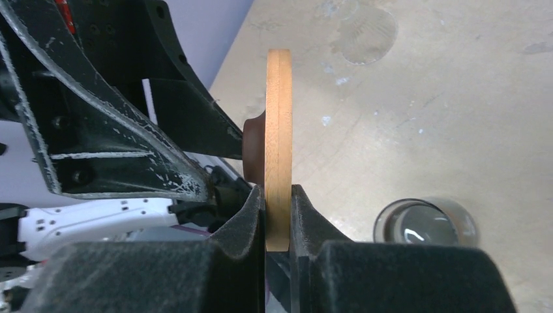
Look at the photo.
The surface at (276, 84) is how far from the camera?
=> 4.9 inches.
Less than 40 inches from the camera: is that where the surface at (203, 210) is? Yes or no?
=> Yes.
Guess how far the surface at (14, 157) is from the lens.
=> 20.6 inches.
